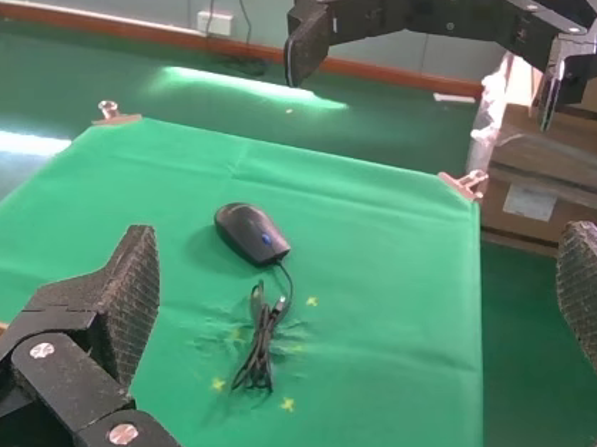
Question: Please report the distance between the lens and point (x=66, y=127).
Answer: From the viewpoint of this photo, point (x=66, y=127) is 234.7 cm away.

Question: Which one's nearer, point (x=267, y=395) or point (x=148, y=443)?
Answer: Out of point (x=267, y=395) and point (x=148, y=443), closest to the camera is point (x=148, y=443).

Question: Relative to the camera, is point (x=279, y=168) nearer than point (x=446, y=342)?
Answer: No

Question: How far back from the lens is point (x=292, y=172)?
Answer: Point (x=292, y=172) sits 88.0 cm from the camera.

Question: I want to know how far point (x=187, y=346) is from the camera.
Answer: Point (x=187, y=346) lies at roughly 60.6 cm from the camera.

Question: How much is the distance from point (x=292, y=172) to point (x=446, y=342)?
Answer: Measured in 3D, the distance from point (x=292, y=172) to point (x=446, y=342) is 35.2 cm.

